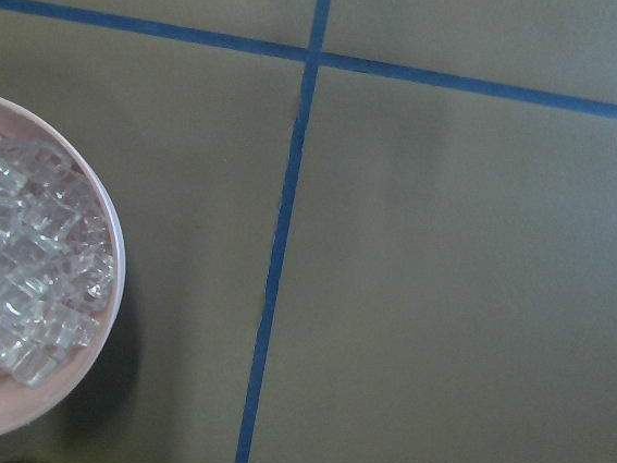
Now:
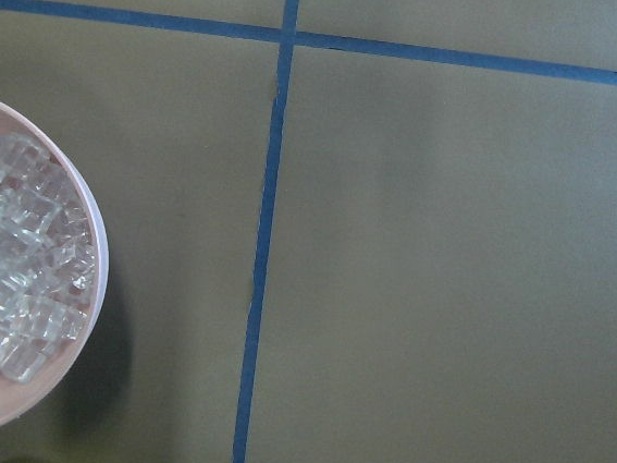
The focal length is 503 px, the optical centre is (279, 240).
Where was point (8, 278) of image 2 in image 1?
[24, 283]
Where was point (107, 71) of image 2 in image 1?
[131, 80]
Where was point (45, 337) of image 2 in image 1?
[57, 343]
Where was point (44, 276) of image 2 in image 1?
[60, 283]
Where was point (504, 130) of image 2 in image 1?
[522, 161]
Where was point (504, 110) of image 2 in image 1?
[523, 141]
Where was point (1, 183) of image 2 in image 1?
[22, 188]
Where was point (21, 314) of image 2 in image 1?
[35, 319]
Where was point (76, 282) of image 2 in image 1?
[91, 290]
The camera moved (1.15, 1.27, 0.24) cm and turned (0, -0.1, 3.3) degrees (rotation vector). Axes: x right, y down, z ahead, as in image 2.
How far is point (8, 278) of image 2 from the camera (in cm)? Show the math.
Same point in image 1: (24, 283)
Lens distortion: small
Without the rotation = (24, 283) rotated by (0, 0.1, -3.3) degrees = (28, 298)
Parallax in x = 28 - 8 = 20 px
Pixels from centre = 28 - 279 = -251 px
Depth = (focal length · move right - pixels from centre · move ahead) / parallax = (503 · 1.15 - (-251) · 0.24) / 20 = (578.45 - (-60.24)) / 20 = 638.69 / 20 = 31.9 cm
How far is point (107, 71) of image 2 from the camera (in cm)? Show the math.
Same point in image 1: (131, 80)
Lens distortion: small
Without the rotation = (131, 80) rotated by (0, 0.1, -3.3) degrees = (123, 89)
Parallax in y = 89 - 71 = 18 px
Pixels from centre = 89 - 240 = -151 px
Depth = (focal length · move down - pixels from centre · move ahead) / parallax = (503 · 1.27 - (-151) · 0.24) / 18 = (638.81 - (-36.24)) / 18 = 675.05 / 18 = 37.5 cm
